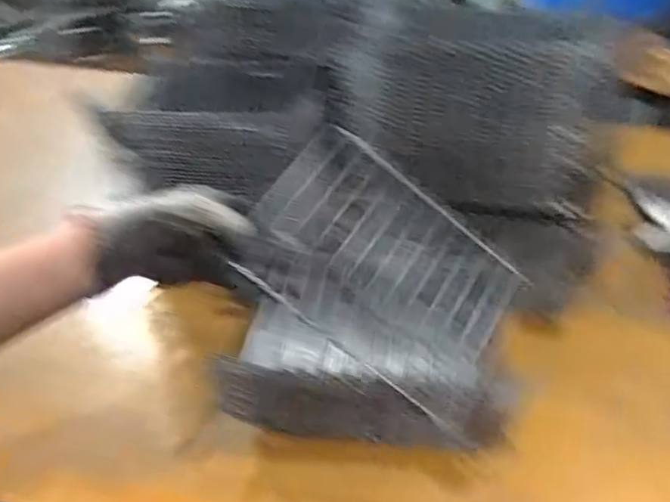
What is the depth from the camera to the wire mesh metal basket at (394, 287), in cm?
56.9
